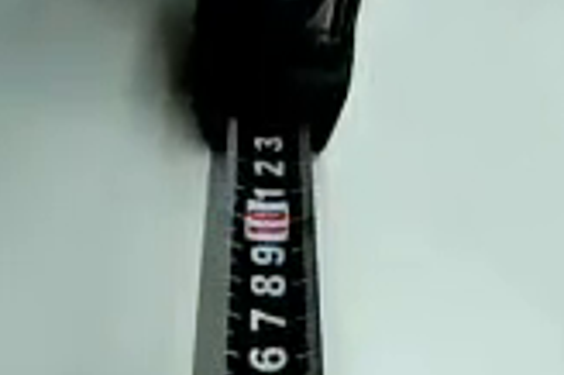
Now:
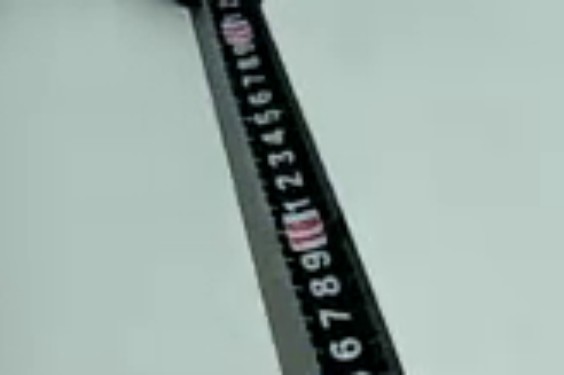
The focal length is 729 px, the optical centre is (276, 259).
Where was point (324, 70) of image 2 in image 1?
[385, 267]
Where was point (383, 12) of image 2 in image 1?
[492, 175]
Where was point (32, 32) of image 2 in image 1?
[5, 149]
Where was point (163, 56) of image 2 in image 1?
[159, 214]
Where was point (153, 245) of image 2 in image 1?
out of view
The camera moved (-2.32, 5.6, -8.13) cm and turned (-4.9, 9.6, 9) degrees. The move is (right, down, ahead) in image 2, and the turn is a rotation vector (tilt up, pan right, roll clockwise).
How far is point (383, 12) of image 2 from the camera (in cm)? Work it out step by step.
In image 1: (492, 175)
Lens distortion: too large to triangulate
Estimated depth: about 30.2 cm
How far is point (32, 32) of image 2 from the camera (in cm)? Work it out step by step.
In image 1: (5, 149)
Lens distortion: too large to triangulate
Estimated depth: about 26.8 cm
